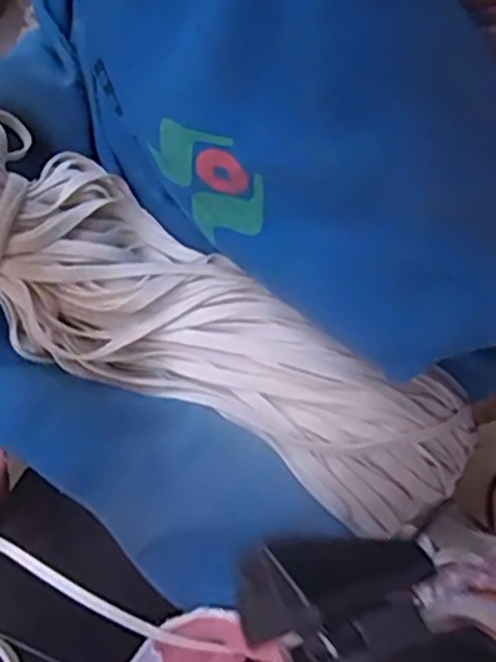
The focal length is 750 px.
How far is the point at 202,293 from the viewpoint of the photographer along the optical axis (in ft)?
1.292

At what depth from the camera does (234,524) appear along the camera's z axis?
1.262 ft

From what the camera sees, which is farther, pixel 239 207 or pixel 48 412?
pixel 48 412

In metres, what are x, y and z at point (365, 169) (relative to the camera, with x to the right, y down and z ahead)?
(0.044, -0.062, 0.283)

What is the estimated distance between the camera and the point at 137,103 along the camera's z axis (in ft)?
1.124

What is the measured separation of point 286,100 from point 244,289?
135 millimetres

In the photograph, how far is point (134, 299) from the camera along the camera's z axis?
376 mm

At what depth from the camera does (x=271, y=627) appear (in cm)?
24.0

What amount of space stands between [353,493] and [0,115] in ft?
0.939

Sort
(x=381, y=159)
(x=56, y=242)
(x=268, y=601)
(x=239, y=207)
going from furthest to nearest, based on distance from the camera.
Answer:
(x=56, y=242) > (x=239, y=207) > (x=381, y=159) > (x=268, y=601)

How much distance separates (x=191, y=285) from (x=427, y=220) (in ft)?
0.493

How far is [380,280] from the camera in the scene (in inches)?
12.41

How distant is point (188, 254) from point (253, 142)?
11.8 centimetres

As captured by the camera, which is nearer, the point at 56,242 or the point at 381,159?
the point at 381,159

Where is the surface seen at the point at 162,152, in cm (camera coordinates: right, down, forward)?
(-4.0, -8.4, 34.2)

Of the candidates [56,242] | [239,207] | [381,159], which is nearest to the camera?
[381,159]

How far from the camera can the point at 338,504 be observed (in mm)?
412

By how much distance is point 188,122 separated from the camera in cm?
31.6

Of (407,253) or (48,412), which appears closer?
(407,253)

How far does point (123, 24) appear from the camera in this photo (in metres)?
0.314

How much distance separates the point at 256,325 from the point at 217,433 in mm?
58

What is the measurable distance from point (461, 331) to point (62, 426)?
20.6 centimetres

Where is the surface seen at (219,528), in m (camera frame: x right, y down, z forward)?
(-0.015, 0.096, 0.380)
